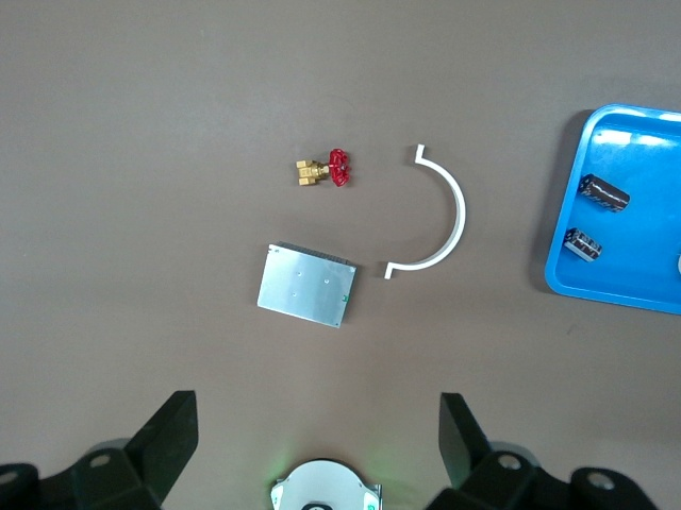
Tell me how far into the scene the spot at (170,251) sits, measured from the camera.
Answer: It's about 25.6 inches away.
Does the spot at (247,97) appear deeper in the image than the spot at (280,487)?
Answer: nope
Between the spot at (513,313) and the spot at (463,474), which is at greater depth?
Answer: The spot at (513,313), by depth.
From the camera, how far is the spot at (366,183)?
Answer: It's roughly 23.8 inches from the lens.
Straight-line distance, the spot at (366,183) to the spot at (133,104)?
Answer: I'd say 14.3 inches.
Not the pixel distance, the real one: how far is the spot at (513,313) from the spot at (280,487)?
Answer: Roughly 19.4 inches in a straight line.
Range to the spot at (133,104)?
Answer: Roughly 23.9 inches.
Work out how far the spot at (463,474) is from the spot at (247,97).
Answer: About 23.0 inches, straight-line.
